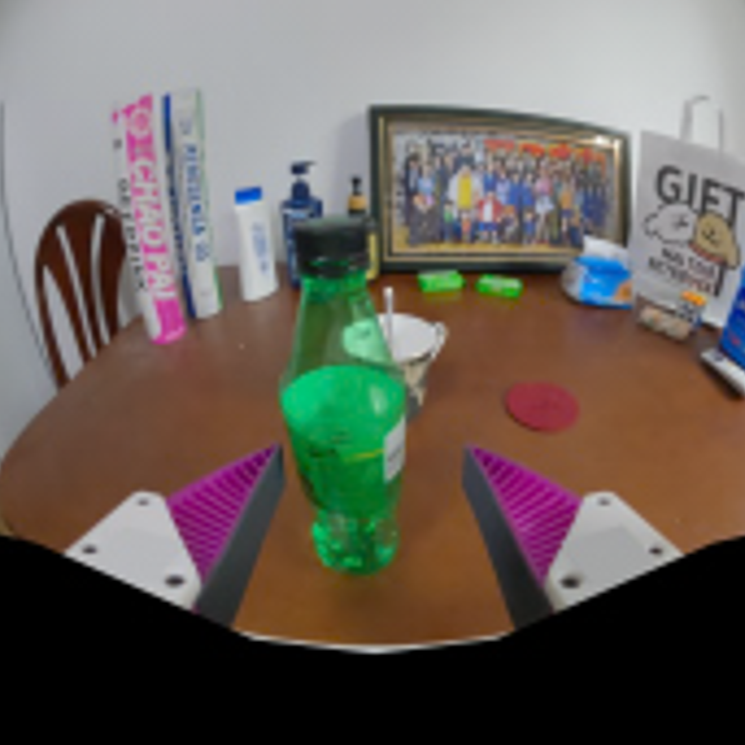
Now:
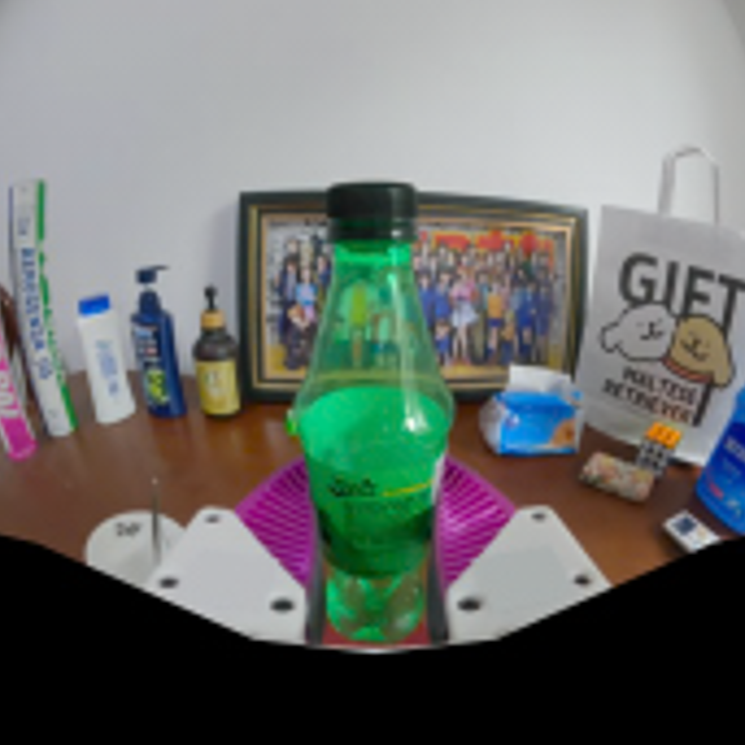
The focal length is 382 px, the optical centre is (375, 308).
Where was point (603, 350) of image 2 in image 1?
[646, 235]
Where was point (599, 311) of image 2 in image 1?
[641, 206]
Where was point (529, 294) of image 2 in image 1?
[589, 192]
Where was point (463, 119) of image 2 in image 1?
[535, 58]
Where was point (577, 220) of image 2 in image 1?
[622, 140]
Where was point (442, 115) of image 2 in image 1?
[518, 54]
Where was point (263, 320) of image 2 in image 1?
[391, 206]
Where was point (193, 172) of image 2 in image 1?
[318, 90]
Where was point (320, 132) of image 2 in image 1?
[426, 62]
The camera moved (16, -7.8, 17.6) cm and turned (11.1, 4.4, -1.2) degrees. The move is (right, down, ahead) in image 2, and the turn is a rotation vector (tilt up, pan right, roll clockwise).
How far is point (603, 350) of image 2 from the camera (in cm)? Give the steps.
In image 1: (646, 235)
Lens distortion: too large to triangulate
Depth ≈ 51.5 cm
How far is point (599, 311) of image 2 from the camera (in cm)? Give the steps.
In image 1: (641, 206)
Lens distortion: too large to triangulate
Depth ≈ 52.0 cm
